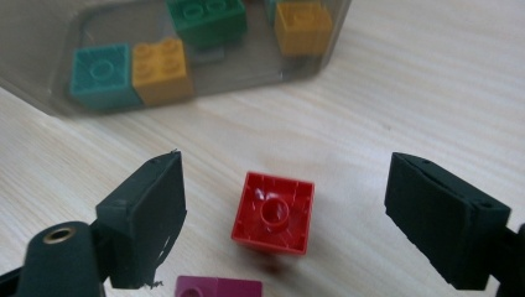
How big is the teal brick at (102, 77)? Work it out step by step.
Actual size ≈ 3.6 cm
Edge pixels: (99, 47), (106, 107)
Apparent size = √((106 − 99)² + (107 − 47)²) = 60 px
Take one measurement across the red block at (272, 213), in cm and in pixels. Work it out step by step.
Actual size ≈ 3.2 cm
Edge pixels: (238, 208), (309, 220)
Apparent size = √((309 − 238)² + (220 − 208)²) = 72 px
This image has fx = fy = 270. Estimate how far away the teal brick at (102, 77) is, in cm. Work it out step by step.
Depth = focal length × actual size / apparent size = 270 × 3.6 / 60 = 16.2 cm
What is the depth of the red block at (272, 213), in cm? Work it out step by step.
Depth = focal length × actual size / apparent size = 270 × 3.2 / 72 = 12.0 cm
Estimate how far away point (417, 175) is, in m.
0.079
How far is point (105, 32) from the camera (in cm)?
21.4
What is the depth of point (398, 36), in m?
0.199
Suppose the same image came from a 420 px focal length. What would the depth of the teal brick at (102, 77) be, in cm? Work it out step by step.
Depth = focal length × actual size / apparent size = 420 × 3.6 / 60 = 25.2 cm
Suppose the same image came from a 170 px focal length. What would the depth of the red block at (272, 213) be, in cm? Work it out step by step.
Depth = focal length × actual size / apparent size = 170 × 3.2 / 72 = 7.6 cm
